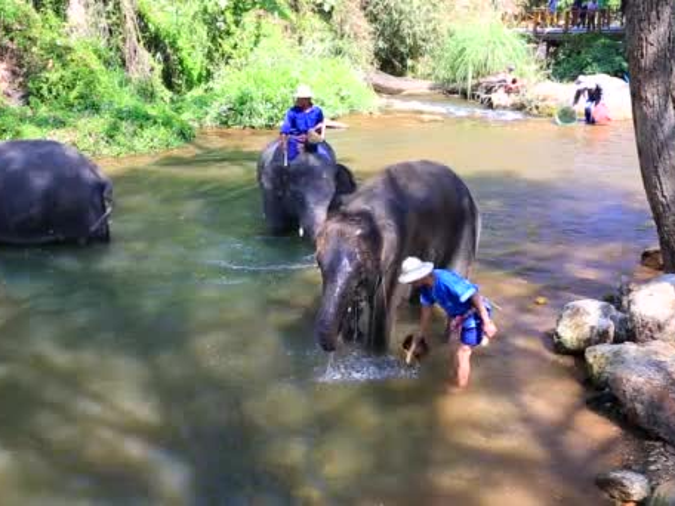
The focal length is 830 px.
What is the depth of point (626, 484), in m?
4.43
